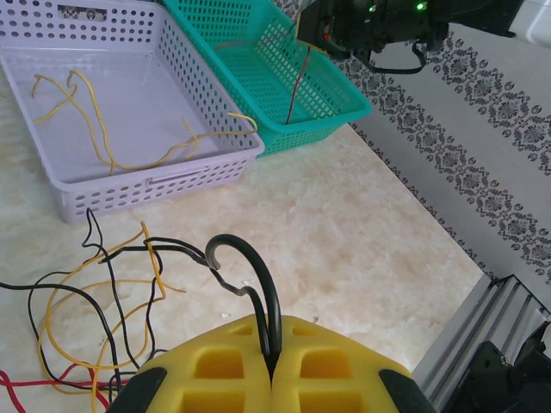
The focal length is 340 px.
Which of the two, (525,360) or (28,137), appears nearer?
(525,360)

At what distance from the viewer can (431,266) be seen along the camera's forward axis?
0.584m

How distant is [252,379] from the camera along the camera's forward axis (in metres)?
0.061

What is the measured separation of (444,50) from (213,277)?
60.1 cm

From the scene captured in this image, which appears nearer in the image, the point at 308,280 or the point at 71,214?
the point at 71,214

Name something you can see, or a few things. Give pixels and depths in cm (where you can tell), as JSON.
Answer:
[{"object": "lilac basket", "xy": [172, 175], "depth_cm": 38.1}, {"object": "black cable", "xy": [251, 257]}, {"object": "desk", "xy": [362, 241], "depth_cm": 54.8}]

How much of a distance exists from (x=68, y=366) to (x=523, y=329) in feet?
2.264

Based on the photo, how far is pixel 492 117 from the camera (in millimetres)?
614

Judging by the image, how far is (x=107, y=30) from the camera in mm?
533

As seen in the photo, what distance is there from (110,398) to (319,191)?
41.1 cm

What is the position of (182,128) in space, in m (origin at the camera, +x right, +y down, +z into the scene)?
(-0.136, -0.125, 0.526)

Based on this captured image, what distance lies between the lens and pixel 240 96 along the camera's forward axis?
0.469 metres

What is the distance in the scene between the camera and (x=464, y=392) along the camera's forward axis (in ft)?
1.461

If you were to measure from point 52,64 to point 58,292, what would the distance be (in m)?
0.355

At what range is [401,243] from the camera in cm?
58.5

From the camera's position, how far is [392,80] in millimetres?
726

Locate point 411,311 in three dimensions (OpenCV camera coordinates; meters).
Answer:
(0.211, 0.154, 0.504)

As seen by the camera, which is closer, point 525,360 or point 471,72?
point 525,360
